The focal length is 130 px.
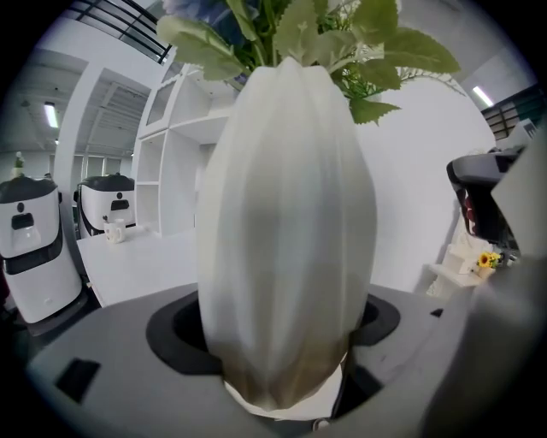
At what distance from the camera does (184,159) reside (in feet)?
1.782

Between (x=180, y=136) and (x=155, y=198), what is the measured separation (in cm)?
40.1

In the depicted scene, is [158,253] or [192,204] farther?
[192,204]

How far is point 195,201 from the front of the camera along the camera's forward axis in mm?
687

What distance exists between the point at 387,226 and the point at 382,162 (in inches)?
12.79

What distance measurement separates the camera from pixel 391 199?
514mm

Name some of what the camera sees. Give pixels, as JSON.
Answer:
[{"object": "white vase", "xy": [287, 240]}]

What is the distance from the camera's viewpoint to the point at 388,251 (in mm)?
528

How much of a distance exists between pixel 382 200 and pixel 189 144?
1025 mm

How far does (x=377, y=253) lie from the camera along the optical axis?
0.551 meters

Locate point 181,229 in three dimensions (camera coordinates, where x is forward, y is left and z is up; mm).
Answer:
(609, 505, -62)

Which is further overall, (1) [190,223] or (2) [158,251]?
(1) [190,223]

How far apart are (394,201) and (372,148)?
29.0cm

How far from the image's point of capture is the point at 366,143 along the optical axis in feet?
1.689

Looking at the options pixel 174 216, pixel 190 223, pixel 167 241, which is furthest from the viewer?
pixel 190 223

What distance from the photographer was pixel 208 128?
45.3cm

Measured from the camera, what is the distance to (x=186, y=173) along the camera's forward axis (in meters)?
0.582

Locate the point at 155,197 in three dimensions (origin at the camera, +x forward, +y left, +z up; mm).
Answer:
(600, 714, 127)
